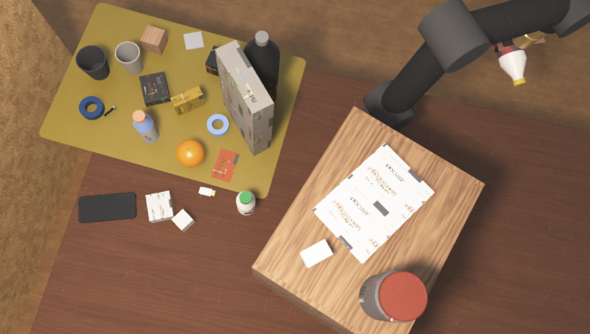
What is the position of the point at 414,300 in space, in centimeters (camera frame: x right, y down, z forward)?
(17.3, 19.4, 70.0)

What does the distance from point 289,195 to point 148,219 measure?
0.37 meters

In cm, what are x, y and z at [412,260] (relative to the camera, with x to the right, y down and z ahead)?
(20.9, 16.7, 86.0)

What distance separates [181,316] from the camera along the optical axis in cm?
119.1

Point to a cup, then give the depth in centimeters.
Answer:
(92, 62), 134.1 centimeters

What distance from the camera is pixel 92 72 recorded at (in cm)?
127.6

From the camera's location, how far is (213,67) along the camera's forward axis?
1.33 metres

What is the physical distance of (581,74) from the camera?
7.144 feet

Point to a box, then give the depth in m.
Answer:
[188,101], 1.278 m

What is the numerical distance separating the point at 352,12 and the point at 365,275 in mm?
1607

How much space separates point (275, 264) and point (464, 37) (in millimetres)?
538

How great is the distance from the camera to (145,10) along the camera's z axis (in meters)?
2.10

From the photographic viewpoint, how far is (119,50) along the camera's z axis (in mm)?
1293

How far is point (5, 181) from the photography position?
144.8 centimetres

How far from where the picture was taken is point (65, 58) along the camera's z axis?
1644mm

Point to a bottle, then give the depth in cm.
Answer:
[145, 126], 120.8 cm

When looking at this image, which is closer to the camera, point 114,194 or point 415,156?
point 415,156

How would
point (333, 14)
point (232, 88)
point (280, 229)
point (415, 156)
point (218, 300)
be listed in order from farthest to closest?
point (333, 14), point (218, 300), point (232, 88), point (415, 156), point (280, 229)

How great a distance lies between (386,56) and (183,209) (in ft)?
4.14

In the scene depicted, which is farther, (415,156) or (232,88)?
(232,88)
